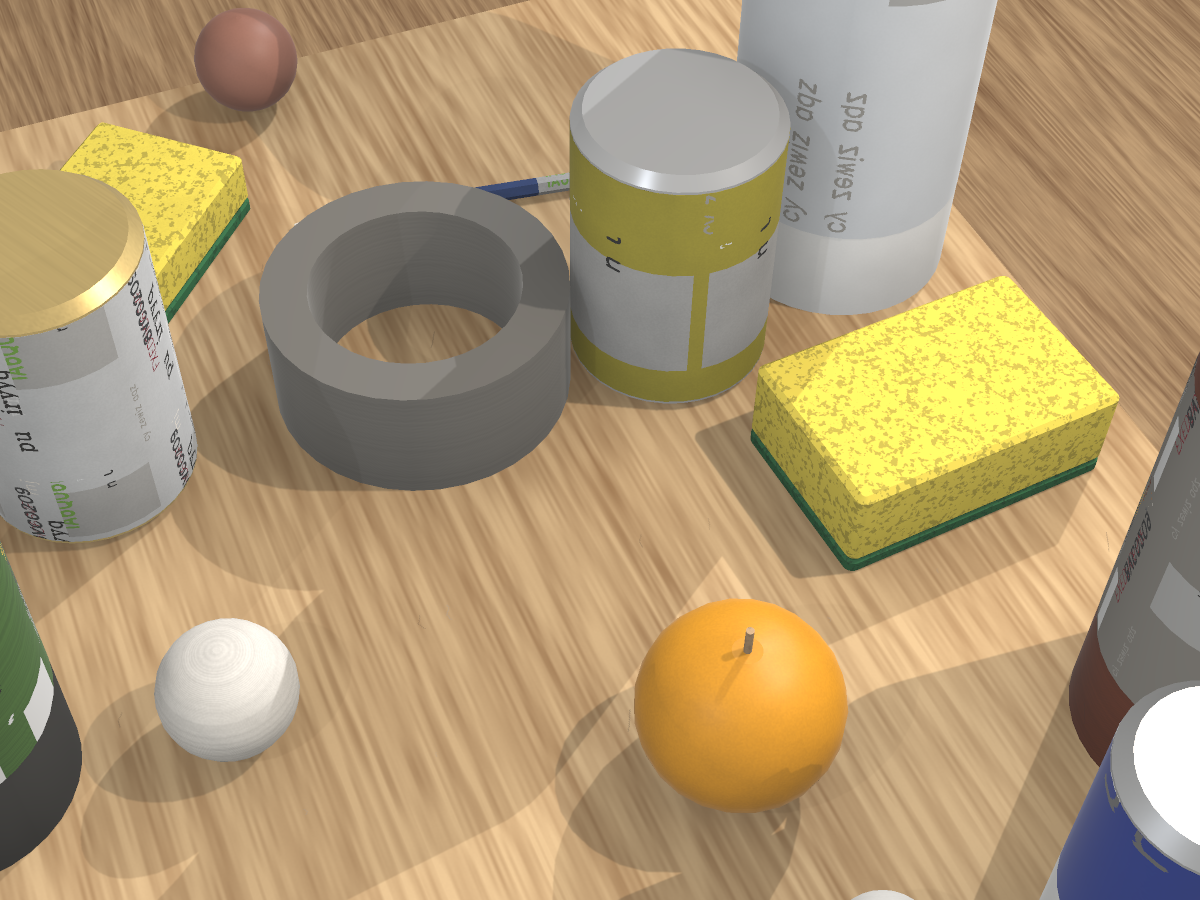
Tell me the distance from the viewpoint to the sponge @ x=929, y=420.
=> Approximately 591 mm
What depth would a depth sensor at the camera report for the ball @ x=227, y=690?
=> Approximately 519 mm
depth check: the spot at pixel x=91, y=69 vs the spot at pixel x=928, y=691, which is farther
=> The spot at pixel x=91, y=69
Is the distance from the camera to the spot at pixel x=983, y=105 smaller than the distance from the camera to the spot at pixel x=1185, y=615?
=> No
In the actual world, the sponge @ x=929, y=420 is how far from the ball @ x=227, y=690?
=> Approximately 247 mm
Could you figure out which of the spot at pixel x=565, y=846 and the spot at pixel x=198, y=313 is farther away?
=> The spot at pixel x=198, y=313
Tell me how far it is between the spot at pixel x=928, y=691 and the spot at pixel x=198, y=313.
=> Approximately 310 mm
